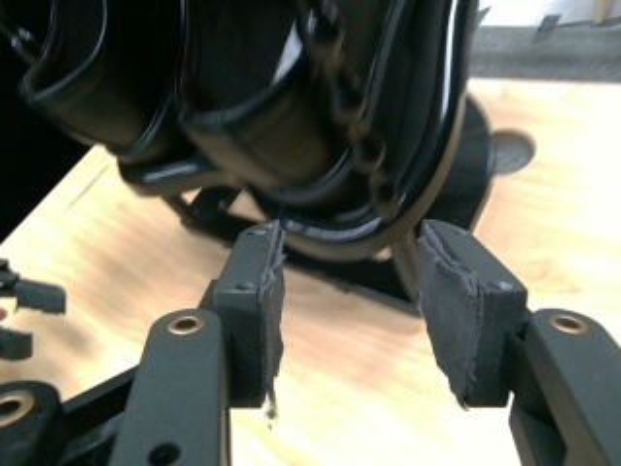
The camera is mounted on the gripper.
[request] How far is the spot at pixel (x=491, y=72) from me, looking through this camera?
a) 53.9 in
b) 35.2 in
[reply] a
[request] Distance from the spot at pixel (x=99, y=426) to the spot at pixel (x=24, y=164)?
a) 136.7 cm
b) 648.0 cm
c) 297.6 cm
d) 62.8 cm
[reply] a
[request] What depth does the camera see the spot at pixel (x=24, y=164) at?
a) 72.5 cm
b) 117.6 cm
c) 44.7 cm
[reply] b
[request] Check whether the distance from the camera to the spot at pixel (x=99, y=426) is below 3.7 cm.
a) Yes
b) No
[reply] b
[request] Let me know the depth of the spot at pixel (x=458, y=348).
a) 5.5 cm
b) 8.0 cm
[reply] b
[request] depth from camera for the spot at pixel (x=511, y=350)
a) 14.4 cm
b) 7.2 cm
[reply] b
